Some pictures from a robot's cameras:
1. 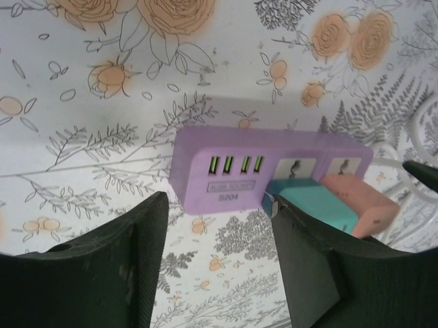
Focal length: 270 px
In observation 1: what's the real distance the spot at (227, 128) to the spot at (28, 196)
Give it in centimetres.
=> 12.7 centimeters.
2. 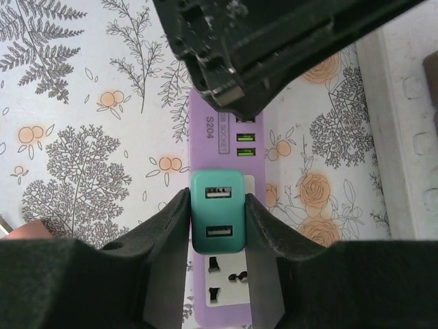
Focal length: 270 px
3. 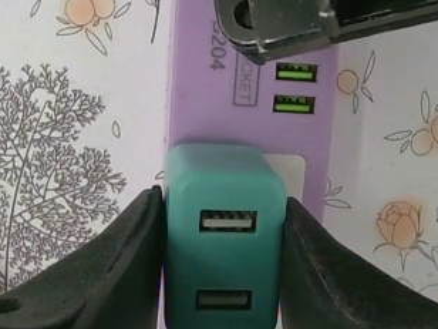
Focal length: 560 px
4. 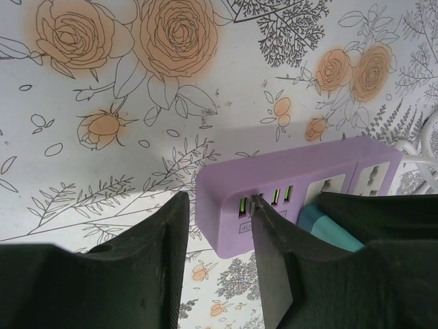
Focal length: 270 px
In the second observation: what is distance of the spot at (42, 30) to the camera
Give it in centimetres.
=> 18.6 centimeters.
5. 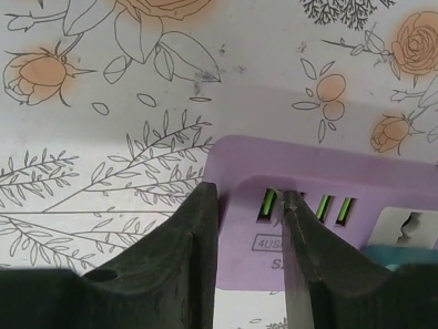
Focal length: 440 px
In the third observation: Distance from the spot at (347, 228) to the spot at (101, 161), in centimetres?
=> 9.3 centimeters.
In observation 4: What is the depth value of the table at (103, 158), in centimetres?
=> 12.9 centimeters.
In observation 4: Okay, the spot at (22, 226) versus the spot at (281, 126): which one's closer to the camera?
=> The spot at (22, 226).
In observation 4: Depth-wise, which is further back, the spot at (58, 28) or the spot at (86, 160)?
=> The spot at (86, 160).
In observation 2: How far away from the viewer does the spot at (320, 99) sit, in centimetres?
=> 21.7 centimeters.
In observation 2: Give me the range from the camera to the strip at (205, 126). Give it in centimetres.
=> 16.6 centimeters.
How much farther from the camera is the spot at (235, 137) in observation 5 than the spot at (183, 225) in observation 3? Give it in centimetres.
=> 4.5 centimeters.
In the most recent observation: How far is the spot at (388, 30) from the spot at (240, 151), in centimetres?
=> 7.6 centimeters.
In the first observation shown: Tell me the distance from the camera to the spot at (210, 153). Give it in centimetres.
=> 15.2 centimeters.
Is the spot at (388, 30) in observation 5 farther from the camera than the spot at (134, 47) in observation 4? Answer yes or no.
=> Yes.
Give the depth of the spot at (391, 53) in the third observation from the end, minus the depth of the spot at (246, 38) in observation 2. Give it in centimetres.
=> 12.1 centimeters.
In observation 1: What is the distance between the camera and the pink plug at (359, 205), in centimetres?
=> 17.5 centimeters.
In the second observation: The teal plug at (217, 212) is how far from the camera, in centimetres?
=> 12.9 centimeters.
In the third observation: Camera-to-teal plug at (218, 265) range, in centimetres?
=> 12.3 centimeters.
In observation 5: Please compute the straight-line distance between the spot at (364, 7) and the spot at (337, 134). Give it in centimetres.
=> 5.2 centimeters.
